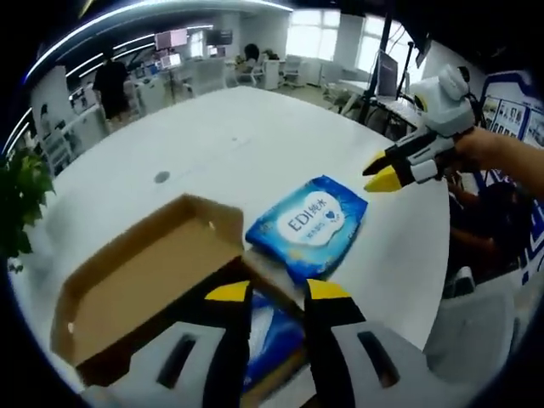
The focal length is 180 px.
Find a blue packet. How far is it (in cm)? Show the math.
Position in the image: (308, 229)
Edge pixels: (282, 199), (344, 254)
Size in pixels = √((344 − 282)² + (254 − 199)²) = 83 px
True size ≈ 11.7 cm
Depth = focal length × true size ÷ size in pixels = 180 × 11.7 ÷ 83 = 25.4 cm
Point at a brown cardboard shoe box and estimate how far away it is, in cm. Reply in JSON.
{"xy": [140, 305], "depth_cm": 11.1}
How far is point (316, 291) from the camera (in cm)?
9.4
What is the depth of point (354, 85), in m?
1.653
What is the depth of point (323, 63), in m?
3.488
